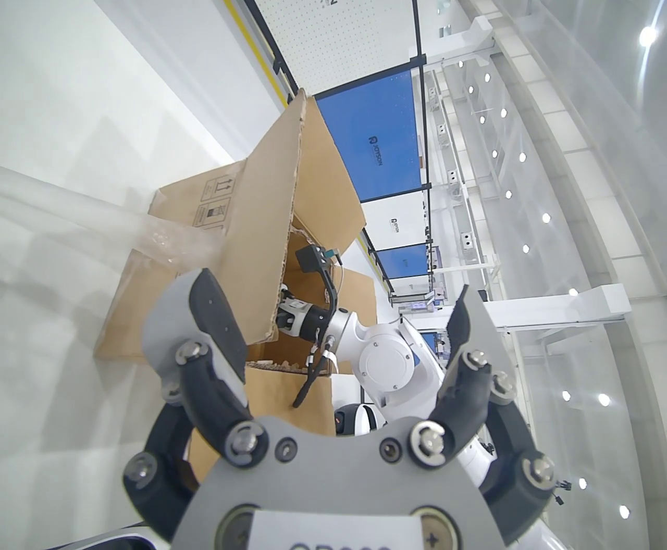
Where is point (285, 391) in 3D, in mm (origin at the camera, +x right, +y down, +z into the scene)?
(-69, 151, 318)

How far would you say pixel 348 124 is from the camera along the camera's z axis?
7.511ft

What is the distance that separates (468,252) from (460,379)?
278.22 inches

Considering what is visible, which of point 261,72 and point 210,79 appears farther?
point 261,72

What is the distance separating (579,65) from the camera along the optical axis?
12.803 feet

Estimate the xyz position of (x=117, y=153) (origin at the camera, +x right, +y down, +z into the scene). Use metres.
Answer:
(-0.287, -0.158, 0.303)

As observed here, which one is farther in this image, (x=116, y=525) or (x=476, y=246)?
(x=476, y=246)

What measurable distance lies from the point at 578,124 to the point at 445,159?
268.4cm

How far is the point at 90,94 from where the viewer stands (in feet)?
0.900

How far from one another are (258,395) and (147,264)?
0.201 meters

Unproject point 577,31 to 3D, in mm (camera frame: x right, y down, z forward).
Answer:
(4235, -4345, 3685)

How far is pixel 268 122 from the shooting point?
5.892ft

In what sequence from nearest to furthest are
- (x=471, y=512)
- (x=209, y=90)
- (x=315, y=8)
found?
(x=471, y=512) < (x=209, y=90) < (x=315, y=8)

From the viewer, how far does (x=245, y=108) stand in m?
1.574

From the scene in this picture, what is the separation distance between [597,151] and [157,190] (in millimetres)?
6603

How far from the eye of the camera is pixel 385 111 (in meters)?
2.169

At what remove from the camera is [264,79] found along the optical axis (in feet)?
5.864

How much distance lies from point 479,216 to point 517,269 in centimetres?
161.4

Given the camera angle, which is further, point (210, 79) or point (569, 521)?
point (569, 521)

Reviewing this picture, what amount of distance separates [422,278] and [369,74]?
3816mm

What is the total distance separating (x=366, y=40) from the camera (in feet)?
5.566

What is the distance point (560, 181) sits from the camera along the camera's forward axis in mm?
4732

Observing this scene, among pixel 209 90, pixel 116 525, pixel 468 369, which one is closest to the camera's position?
pixel 468 369
